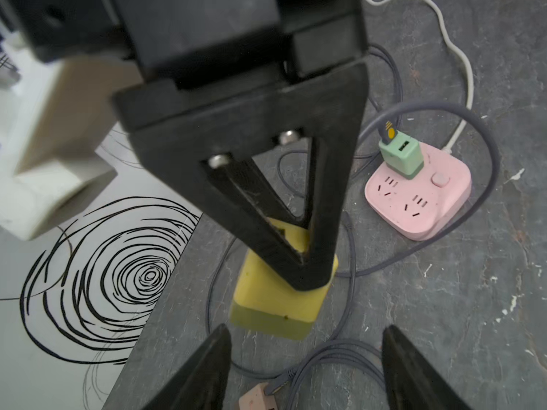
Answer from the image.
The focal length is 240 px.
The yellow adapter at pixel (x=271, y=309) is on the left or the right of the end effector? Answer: Left
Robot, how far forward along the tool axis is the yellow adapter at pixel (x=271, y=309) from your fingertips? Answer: Roughly 1.5 centimeters
